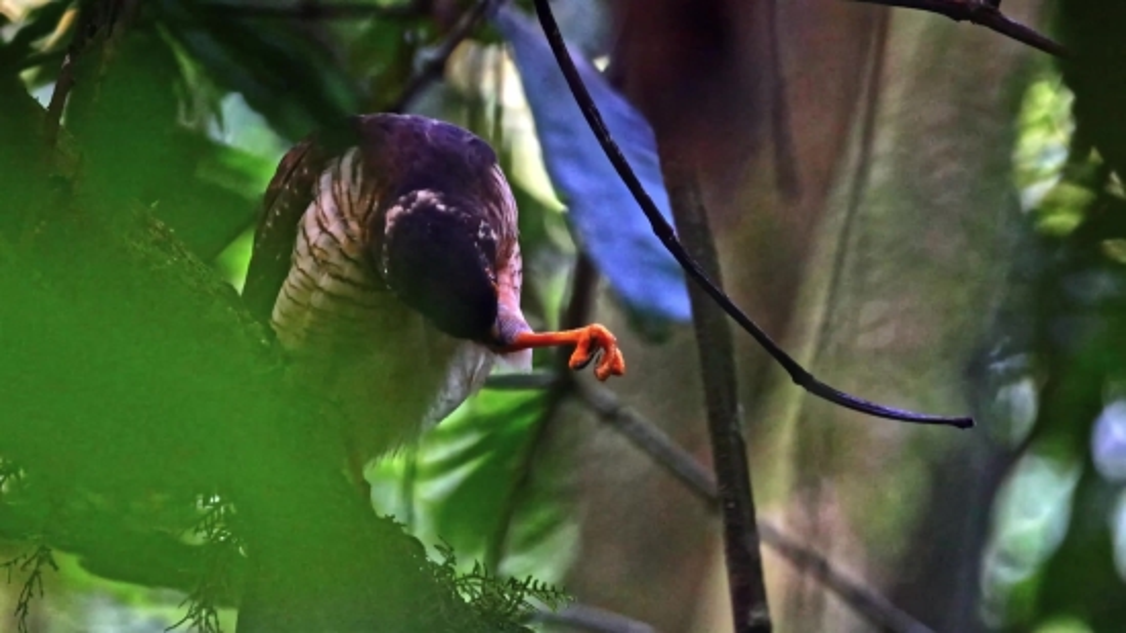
Query: Say the depth of the thin bare branch at [719, 406]. I need it in cm.
Result: approximately 86.9 cm
Query: Not the pixel distance, the real one: how far is the spot at pixel [709, 9] from the thin bare branch at [719, 406]? I need it in cm.
Result: approximately 27.0 cm
Query: Estimate how far from the lens the spot at pixel [709, 9] is. I need it in cm.
Result: approximately 104.5 cm
Query: Now determine: the spot at pixel [613, 470] or the spot at pixel [304, 201], which is farther from the camera?
Result: the spot at pixel [613, 470]
Query: Need depth of the spot at pixel [203, 425] from the camera. I need it in cm.
Result: approximately 48.4 cm
Query: How far apart, point to point, are the spot at pixel [304, 201] and the spot at pixel [613, 470]? I need it in cm.
Result: approximately 27.3 cm
